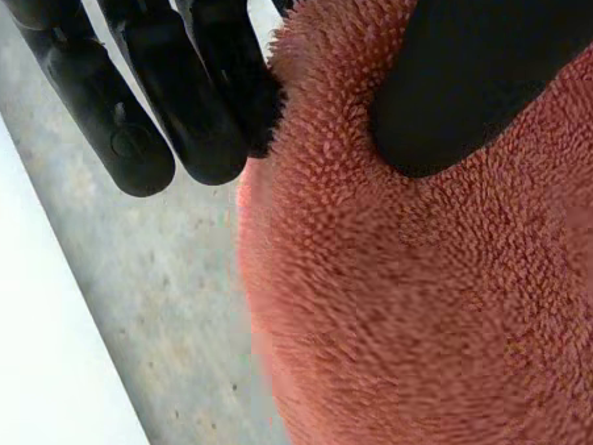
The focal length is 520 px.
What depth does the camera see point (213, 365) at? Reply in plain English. The distance from the camera to point (213, 365) is 586 mm.
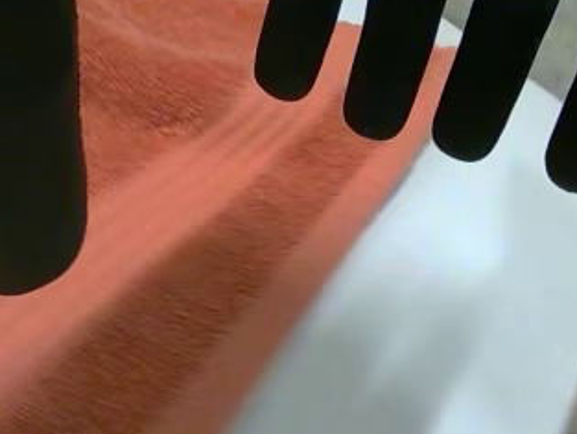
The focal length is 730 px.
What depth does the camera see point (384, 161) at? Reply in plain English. The distance from the camera to point (384, 161) is 320 mm.
